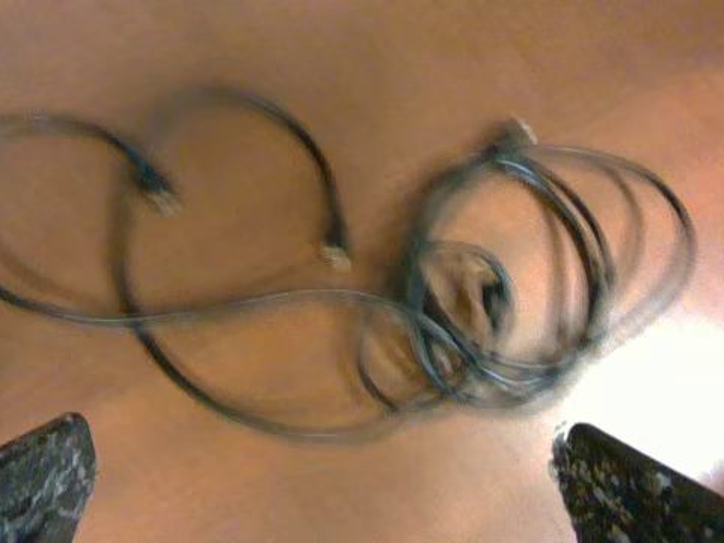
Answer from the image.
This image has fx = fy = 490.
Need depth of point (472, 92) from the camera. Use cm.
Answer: 36.6
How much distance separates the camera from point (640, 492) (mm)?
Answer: 75
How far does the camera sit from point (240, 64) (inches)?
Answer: 13.4
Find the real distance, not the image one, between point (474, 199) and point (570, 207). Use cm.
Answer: 7.2
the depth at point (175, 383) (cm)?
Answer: 27.7
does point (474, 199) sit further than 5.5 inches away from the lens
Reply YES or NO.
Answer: YES
